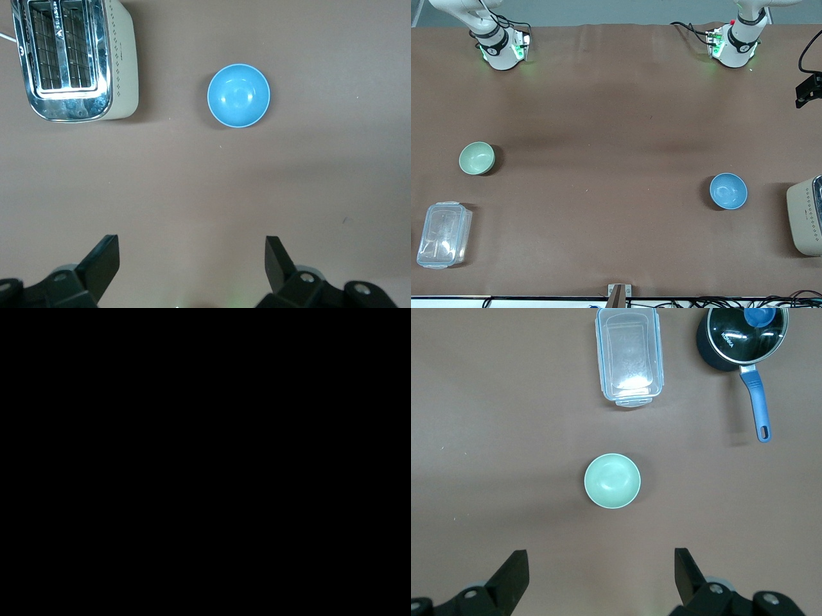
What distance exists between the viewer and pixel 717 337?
52.5 cm

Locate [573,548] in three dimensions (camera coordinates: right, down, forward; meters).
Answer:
(-0.120, 0.228, 0.661)

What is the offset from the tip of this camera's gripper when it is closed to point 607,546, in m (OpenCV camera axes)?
(-0.017, 0.163, 0.498)

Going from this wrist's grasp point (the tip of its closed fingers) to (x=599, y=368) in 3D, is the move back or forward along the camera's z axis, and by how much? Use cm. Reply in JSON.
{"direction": "forward", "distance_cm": 39.3}

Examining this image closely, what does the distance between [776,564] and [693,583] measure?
0.716m

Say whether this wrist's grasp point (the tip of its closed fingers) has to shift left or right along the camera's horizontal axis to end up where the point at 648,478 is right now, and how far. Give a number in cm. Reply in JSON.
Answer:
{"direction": "right", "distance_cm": 8.8}

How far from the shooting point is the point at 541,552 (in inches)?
26.06

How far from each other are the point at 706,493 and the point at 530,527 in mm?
472

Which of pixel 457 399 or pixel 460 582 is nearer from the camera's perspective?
pixel 457 399

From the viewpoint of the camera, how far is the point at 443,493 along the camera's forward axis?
643 mm

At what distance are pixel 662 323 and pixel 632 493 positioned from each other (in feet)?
1.377

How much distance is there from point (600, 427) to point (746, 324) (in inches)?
15.30

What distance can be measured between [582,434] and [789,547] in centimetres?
62.8

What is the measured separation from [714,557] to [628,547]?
0.232 m

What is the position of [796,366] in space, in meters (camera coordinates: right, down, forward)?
(0.437, -0.239, 0.605)

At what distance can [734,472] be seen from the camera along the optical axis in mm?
638

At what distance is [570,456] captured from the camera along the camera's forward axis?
0.633 meters

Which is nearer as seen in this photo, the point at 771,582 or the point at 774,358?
the point at 774,358

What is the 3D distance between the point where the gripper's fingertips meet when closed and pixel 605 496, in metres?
0.464

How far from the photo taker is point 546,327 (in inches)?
23.37

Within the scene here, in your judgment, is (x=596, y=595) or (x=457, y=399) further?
(x=596, y=595)

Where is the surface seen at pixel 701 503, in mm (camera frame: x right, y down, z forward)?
(218, 106, 648)

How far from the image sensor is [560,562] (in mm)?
665

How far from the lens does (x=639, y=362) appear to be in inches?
21.96

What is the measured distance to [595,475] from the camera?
623 mm
